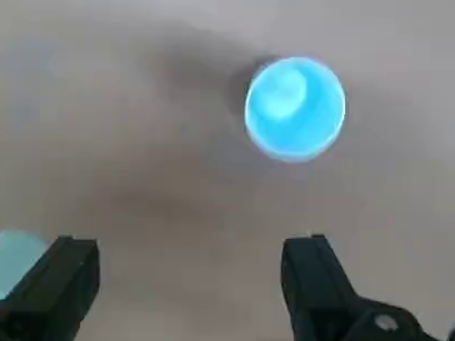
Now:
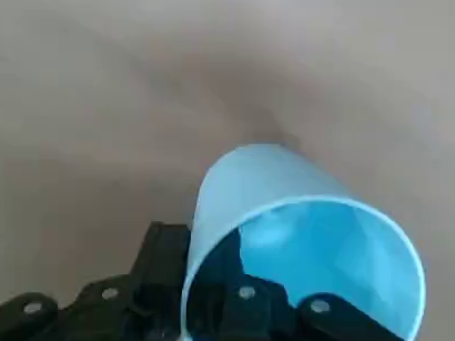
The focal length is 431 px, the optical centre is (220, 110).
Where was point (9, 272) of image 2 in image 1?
[89, 202]
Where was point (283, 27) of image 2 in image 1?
[253, 5]
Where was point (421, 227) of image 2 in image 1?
[367, 129]
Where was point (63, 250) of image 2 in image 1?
[125, 181]
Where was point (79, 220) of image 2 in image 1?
[133, 157]
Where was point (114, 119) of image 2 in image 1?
[149, 83]
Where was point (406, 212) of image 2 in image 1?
[356, 120]
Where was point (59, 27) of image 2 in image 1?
[105, 26]
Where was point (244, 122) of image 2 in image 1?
[236, 73]
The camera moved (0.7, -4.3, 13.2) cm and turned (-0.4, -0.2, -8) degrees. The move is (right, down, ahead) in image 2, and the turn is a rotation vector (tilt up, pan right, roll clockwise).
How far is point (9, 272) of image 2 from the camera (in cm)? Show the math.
Same point in image 1: (89, 202)
Lens distortion: small
With the camera's turn undone = (89, 202) rotated by (0.4, 0.2, 8) degrees = (80, 180)
Disparity in y = 180 - 272 = -92 px
Pixels from centre = 180 - 110 = 70 px
Depth = (focal length * move down - pixels from centre * move ahead) / disparity = (431 * (-4.3) - 70 * 13.2) / (-92) = (-1853.3 - 924) / (-92) = -2777.3 / (-92) = 30.2 cm
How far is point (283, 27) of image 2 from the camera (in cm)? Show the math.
Same point in image 1: (253, 5)
Lens distortion: small
With the camera's turn undone = (253, 5) rotated by (0.4, 0.2, 8) degrees = (269, 8)
Disparity in y = 8 - 27 = -19 px
Pixels from centre = 8 - 110 = -102 px
Depth = (focal length * move down - pixels from centre * move ahead) / disparity = (431 * (-4.3) - (-102) * 13.2) / (-19) = (-1853.3 - (-1346.4)) / (-19) = -506.9 / (-19) = 26.7 cm
